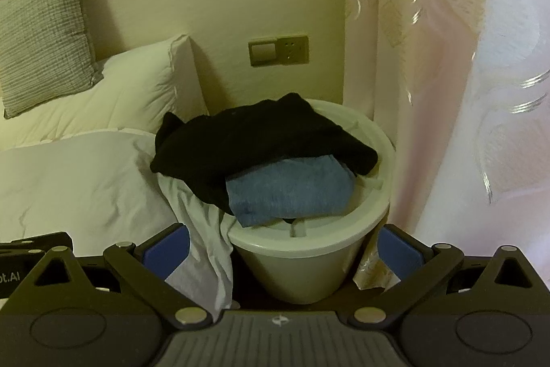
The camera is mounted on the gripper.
Prompt: How long is the blue folded cloth at its longest point in millimeters? Format: JSON
Response: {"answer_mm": 250}

Prompt: Where in the image do you see a pink curtain, and how far from the camera (in millimeters)? Format: JSON
Response: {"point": [486, 87], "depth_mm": 255}

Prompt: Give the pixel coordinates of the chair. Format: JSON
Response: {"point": null}

Prompt: Where in the image do you see the black garment, and how far from the camera (in millimeters)? Format: JSON
Response: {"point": [260, 140], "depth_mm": 610}

